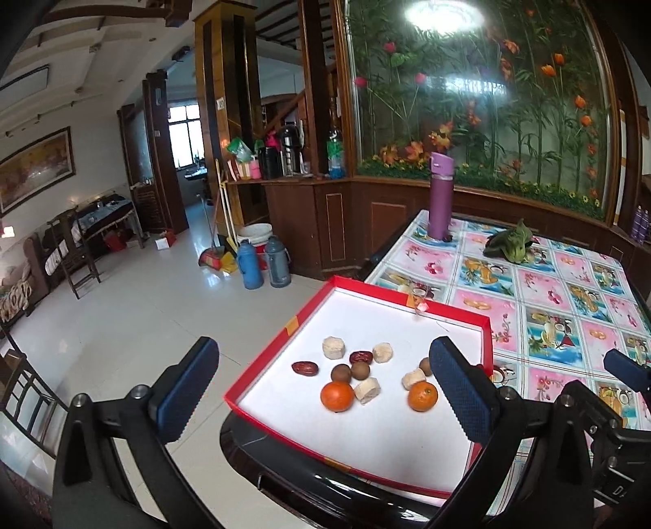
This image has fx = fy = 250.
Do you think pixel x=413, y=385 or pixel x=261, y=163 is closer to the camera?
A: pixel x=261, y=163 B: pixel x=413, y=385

B

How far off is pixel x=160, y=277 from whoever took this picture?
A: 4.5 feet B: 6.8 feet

B

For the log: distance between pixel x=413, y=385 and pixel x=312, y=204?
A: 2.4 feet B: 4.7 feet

B

